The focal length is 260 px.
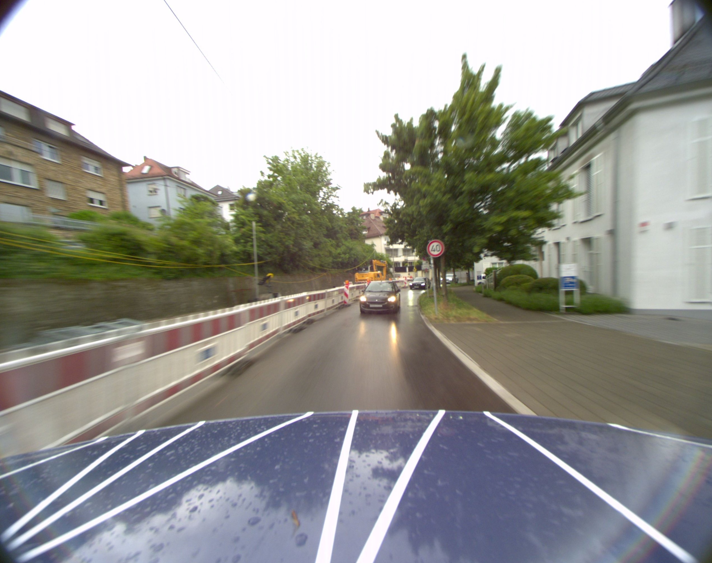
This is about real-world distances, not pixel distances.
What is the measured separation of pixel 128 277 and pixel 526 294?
1799cm

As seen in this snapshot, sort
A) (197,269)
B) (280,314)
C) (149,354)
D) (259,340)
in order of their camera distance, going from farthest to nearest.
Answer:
(197,269) > (280,314) > (259,340) > (149,354)

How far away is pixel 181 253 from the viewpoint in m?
13.0

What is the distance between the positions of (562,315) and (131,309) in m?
16.6

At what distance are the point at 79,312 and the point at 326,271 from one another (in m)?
23.9

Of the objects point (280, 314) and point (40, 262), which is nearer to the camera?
point (280, 314)

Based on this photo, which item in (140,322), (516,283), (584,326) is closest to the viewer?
(584,326)

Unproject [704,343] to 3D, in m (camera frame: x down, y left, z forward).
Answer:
(1.31, -7.32, 5.39)

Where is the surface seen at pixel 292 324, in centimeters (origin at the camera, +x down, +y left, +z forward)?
(126, 189, 756)

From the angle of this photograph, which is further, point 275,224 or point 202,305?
point 275,224

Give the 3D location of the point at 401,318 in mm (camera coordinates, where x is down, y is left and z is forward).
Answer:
(1480, -1766, 10121)

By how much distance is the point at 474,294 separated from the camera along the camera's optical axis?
63.5 feet

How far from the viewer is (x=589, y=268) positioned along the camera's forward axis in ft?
36.5

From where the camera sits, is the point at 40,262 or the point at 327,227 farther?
the point at 327,227

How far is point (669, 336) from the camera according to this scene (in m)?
6.08

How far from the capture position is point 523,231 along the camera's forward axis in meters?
7.64

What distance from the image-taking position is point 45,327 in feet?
26.2

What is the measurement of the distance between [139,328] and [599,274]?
17249 mm

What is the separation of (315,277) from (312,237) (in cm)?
445

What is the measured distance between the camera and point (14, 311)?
7390 mm

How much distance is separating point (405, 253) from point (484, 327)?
5327 centimetres

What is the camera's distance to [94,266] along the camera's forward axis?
10.00 m

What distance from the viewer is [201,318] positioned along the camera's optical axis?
13409 mm
